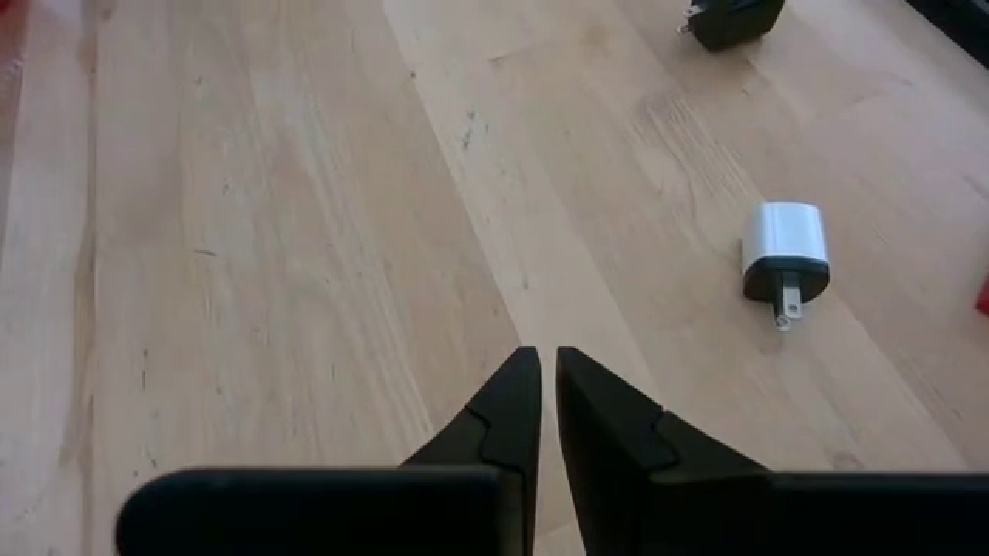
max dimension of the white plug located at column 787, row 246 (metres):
0.05
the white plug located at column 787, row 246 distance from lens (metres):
0.20
